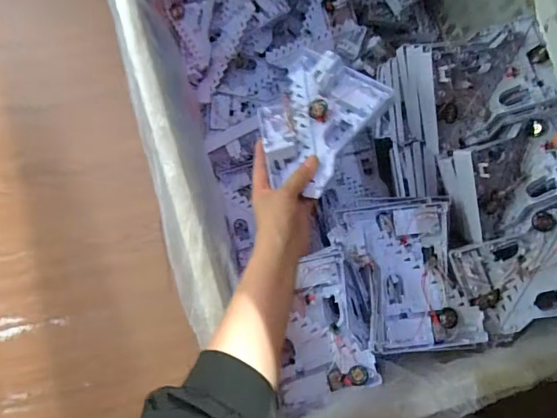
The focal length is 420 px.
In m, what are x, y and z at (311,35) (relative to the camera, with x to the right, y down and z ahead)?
(0.064, -0.327, 0.784)

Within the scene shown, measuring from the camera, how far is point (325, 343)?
1.770 ft

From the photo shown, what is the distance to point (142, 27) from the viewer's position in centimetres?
52.6

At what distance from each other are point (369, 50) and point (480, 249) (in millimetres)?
454

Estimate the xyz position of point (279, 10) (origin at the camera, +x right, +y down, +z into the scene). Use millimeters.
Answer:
(3, -363, 762)

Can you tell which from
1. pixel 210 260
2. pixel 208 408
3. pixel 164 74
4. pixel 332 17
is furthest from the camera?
pixel 332 17

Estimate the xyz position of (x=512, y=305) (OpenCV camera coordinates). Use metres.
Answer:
(0.305, 0.126, 0.527)

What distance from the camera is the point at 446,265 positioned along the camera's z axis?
1.746 ft

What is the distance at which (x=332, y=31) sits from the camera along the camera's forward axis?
0.797 metres

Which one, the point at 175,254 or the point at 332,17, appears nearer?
the point at 175,254

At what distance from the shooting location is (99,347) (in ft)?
2.823

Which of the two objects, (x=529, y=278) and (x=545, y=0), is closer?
(x=545, y=0)

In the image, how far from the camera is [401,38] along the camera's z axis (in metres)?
0.894

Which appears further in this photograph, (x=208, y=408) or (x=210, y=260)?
(x=210, y=260)

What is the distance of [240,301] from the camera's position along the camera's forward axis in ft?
1.291

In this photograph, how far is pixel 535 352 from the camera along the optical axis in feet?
1.530

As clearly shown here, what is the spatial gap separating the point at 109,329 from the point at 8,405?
8.92 inches

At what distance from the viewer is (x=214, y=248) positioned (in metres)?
0.499

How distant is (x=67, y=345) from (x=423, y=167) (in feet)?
2.531

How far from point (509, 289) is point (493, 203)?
0.389 ft

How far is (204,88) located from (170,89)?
0.204m

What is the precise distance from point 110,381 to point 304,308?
52.0cm

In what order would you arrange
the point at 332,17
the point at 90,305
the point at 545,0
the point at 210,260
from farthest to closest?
the point at 90,305
the point at 332,17
the point at 210,260
the point at 545,0
